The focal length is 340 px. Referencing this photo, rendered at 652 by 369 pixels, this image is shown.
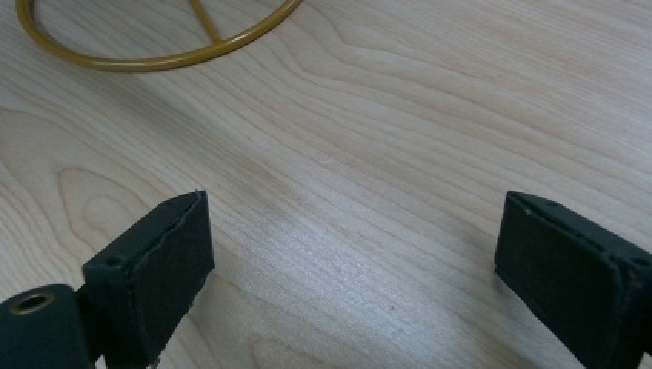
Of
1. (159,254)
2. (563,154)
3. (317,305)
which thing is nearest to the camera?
(159,254)

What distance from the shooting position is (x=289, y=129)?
131mm

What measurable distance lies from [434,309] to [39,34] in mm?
209

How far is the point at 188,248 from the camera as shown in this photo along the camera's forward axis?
75 mm

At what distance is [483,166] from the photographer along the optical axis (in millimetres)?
120

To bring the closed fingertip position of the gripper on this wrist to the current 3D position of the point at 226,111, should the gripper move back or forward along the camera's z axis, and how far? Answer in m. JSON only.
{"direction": "forward", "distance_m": 0.024}

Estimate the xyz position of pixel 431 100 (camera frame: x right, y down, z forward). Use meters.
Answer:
(0.043, -0.034, 0.135)

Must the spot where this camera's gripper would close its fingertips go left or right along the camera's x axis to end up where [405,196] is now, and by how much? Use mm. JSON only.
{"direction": "right", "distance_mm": 19}

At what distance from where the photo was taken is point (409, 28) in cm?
15.7

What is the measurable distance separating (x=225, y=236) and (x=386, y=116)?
0.248 feet

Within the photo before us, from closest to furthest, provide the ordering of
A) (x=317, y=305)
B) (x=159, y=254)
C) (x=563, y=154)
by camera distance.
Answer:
(x=159, y=254), (x=317, y=305), (x=563, y=154)

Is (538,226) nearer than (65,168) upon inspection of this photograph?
Yes

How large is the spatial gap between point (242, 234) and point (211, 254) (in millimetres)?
12

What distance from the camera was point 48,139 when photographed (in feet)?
0.44

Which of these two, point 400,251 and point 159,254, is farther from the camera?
point 400,251

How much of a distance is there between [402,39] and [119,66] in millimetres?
128

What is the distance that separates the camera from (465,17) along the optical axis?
15.9cm

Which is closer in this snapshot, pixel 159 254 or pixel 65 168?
pixel 159 254

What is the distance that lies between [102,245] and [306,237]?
0.225ft

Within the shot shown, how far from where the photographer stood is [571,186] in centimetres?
11.5

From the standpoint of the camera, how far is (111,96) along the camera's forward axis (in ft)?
0.47

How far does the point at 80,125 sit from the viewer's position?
136 mm

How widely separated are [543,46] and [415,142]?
81 millimetres

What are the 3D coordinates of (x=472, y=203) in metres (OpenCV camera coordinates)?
(0.050, 0.007, 0.113)

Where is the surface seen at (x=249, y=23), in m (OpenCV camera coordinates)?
(-0.037, -0.078, 0.162)

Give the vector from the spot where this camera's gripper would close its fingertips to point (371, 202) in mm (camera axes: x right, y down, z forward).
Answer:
(7, 0, 3)

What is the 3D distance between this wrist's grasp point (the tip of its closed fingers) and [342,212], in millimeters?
5
